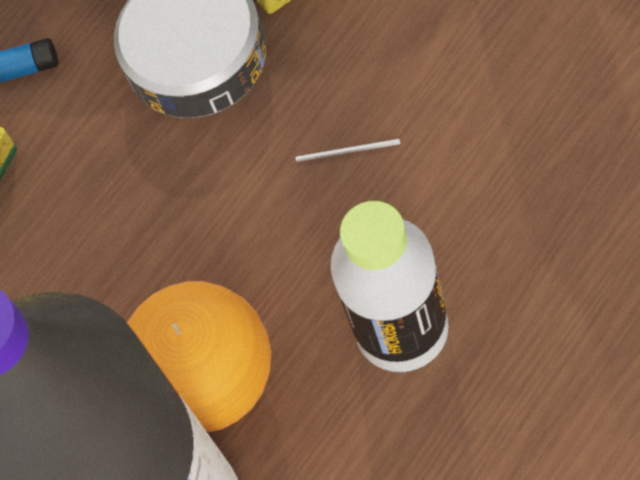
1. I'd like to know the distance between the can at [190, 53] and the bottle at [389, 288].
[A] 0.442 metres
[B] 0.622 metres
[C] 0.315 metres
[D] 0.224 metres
[D] 0.224 metres
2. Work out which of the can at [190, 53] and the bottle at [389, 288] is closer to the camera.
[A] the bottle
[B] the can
[A] the bottle
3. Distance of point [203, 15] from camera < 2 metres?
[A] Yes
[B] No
[A] Yes
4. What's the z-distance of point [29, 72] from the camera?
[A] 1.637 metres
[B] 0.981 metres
[B] 0.981 metres
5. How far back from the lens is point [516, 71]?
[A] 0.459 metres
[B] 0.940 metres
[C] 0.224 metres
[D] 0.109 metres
[B] 0.940 metres
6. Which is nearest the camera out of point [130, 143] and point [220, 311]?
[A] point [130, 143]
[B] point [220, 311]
[B] point [220, 311]
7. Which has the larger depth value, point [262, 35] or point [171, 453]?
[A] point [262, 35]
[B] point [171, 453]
[A] point [262, 35]
